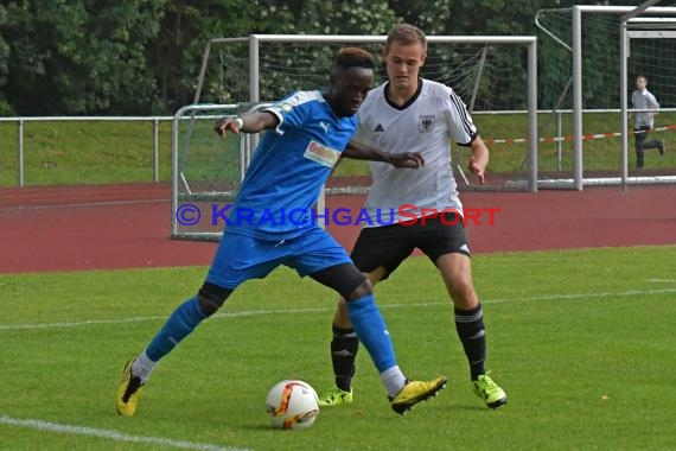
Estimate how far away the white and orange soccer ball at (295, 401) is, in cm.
804.7
